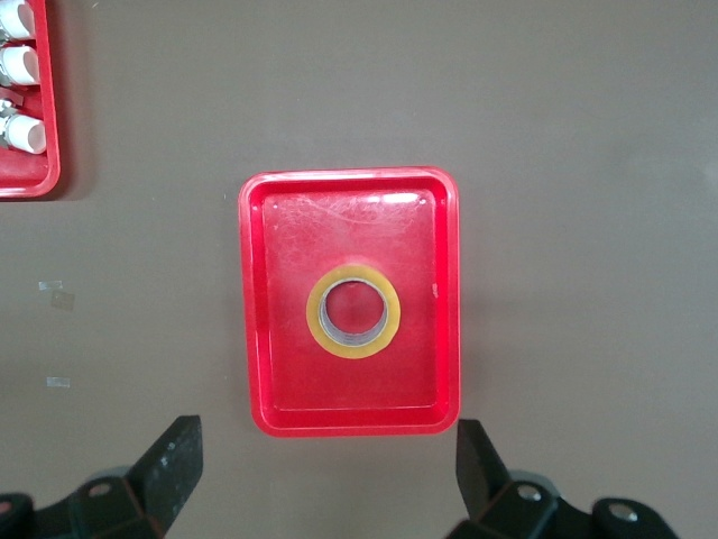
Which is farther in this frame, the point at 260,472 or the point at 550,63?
the point at 260,472

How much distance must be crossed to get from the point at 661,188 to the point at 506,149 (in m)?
0.20

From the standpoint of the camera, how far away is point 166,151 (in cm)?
55.0

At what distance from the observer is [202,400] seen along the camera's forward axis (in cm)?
58.2

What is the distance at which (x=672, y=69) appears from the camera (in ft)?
1.74

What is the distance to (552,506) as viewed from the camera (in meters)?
0.10

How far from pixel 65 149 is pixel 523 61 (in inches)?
23.19

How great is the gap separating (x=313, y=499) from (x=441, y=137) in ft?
1.68

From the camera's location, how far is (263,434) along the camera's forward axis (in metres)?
0.58

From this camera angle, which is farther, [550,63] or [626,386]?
[626,386]

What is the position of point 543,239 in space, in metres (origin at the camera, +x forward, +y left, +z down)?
(0.553, -0.232, -0.040)

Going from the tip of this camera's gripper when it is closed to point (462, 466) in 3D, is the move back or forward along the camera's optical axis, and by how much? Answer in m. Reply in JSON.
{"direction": "back", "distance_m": 0.024}

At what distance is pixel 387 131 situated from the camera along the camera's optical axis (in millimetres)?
543

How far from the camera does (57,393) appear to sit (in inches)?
23.03

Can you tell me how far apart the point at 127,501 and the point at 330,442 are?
1.677ft

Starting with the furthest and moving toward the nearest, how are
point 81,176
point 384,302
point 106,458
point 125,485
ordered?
point 106,458 → point 81,176 → point 384,302 → point 125,485

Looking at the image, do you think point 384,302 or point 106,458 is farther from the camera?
point 106,458

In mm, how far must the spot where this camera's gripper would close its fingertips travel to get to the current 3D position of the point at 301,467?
479

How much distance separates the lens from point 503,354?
569 millimetres

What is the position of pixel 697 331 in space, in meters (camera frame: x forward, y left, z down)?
(0.562, -0.438, 0.079)

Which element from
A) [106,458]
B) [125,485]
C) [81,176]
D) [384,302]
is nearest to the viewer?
[125,485]

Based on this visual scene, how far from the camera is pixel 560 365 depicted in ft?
1.87

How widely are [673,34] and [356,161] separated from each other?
0.42 metres

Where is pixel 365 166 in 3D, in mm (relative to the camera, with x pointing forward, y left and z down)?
(548, -4, -132)

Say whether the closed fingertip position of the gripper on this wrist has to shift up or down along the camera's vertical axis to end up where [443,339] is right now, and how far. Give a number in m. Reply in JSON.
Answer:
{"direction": "down", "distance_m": 0.027}

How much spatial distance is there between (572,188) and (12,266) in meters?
0.73

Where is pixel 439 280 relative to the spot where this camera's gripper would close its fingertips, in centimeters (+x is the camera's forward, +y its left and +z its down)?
(39.0, -10.9, -4.8)
